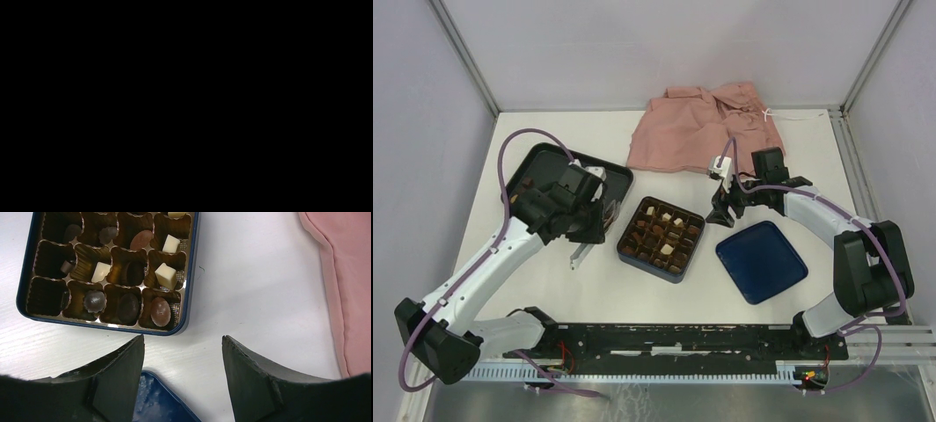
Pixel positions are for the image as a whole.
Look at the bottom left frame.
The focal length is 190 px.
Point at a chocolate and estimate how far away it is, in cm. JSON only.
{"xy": [165, 274], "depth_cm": 21.0}
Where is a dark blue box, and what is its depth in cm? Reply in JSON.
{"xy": [101, 326], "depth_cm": 19.5}
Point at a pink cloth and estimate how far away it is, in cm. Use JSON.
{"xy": [350, 278], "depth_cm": 21.2}
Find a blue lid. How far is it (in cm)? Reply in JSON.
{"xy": [157, 404], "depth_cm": 23.2}
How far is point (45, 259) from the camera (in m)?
0.22
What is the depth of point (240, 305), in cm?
24.0
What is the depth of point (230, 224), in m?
0.25
